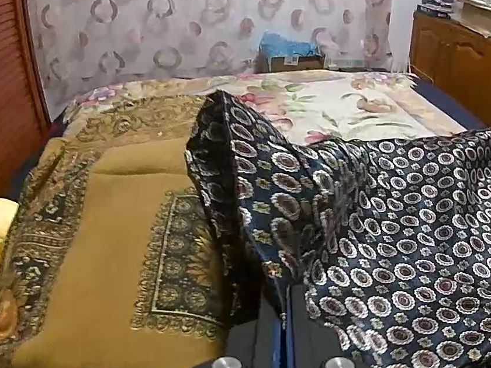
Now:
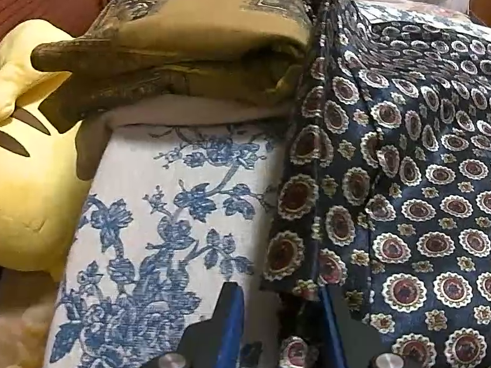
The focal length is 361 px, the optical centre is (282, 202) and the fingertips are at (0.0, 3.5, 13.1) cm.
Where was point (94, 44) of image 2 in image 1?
out of view
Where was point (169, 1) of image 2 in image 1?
[60, 270]
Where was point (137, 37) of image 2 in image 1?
out of view
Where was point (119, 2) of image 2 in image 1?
[11, 257]
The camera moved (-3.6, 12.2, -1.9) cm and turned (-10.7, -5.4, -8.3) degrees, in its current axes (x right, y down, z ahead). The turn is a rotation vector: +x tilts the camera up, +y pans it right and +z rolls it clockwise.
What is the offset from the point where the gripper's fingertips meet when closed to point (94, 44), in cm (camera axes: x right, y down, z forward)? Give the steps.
Match in image 1: out of view, so can't triangulate
Depth ≈ 16.2 cm
Right of the camera ≈ -10.2 cm
Down from the camera ≈ -8.6 cm
Offset = (right, down, depth) − fingertips = (-10.2, -8.6, 16.2) − (0.0, 3.5, 13.1) = (-10.2, -12.1, 3.1) cm
Between the fingers? no
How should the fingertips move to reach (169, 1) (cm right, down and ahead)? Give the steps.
Match in image 1: (60, 270)
Lens distortion: too large to triangulate
Depth ≈ 19.7 cm
Right of the camera ≈ -7.3 cm
Down from the camera ≈ -12.9 cm
Offset = (right, down, depth) − fingertips = (-7.3, -12.9, 19.7) − (0.0, 3.5, 13.1) = (-7.3, -16.4, 6.6) cm
Between the fingers? no
